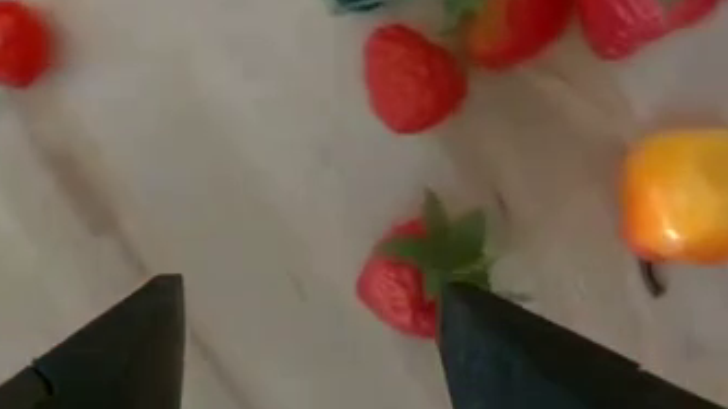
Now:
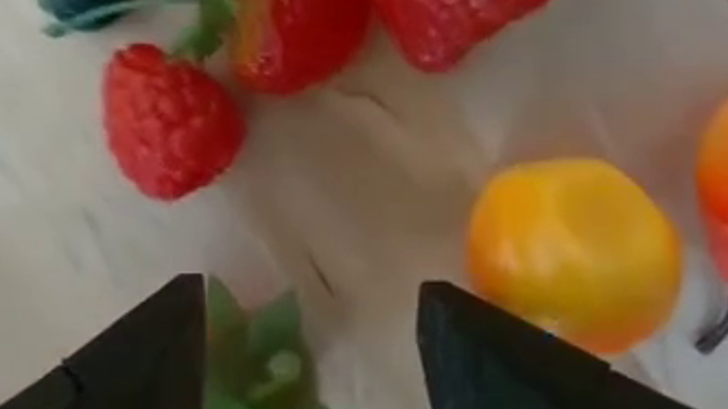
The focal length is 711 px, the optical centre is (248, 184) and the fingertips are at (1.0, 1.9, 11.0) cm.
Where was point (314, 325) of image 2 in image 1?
[494, 237]
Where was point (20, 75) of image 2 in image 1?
[295, 39]
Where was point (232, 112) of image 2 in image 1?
[460, 77]
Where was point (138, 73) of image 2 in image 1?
[399, 46]
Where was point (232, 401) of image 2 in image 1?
[444, 279]
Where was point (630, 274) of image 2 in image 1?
out of view
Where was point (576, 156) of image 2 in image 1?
[710, 127]
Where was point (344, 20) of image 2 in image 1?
[551, 20]
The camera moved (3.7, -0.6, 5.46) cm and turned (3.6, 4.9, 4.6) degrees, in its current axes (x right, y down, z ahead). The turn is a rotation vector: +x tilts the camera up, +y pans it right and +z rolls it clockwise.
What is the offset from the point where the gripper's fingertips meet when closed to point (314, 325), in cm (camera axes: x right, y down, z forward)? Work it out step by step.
Match in image 1: (494, 237)
Lens distortion: small
Without the rotation = (494, 237) rotated by (-3.6, -4.9, -4.6) degrees = (434, 263)
Disparity in x = 434 - 314 = 120 px
Pixels from centre = 434 - 248 = 186 px
Depth = (focal length · move right - pixels from centre · move ahead) / disparity = (711 · 3.7 - 186 · 5.46) / 120 = (2630.7 - 1015.56) / 120 = 1615.14 / 120 = 13.5 cm
Right of the camera = (x - centre x) · depth / focal length = (314 - 248) · 13.5 / 711 = 1.3 cm
Down from the camera = (y - centre y) · depth / focal length = (325 - 184) · 13.5 / 711 = 2.7 cm
Offset = (right, down, depth) - fingertips = (1.3, 2.7, 13.5) - (1.0, 1.9, 11.0) = (0.3, 0.8, 2.5) cm
If I closed now, would that point be between the fingertips? no
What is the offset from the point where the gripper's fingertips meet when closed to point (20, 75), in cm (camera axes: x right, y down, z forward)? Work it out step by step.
Match in image 1: (295, 39)
Lens distortion: small
Without the rotation = (295, 39) rotated by (-3.6, -4.9, -4.6) degrees = (224, 84)
Disparity in x = 224 - 20 = 204 px
Pixels from centre = 224 - 248 = -24 px
Depth = (focal length · move right - pixels from centre · move ahead) / disparity = (711 · 3.7 - (-24) · 5.46) / 204 = (2630.7 - (-131.04)) / 204 = 2761.74 / 204 = 13.5 cm
Right of the camera = (x - centre x) · depth / focal length = (20 - 248) · 13.5 / 711 = -4.3 cm
Down from the camera = (y - centre y) · depth / focal length = (75 - 184) · 13.5 / 711 = -2.1 cm
Offset = (right, down, depth) - fingertips = (-4.3, -2.1, 13.5) - (1.0, 1.9, 11.0) = (-5.3, -4.0, 2.5) cm
If I closed now, would that point be between the fingertips? no
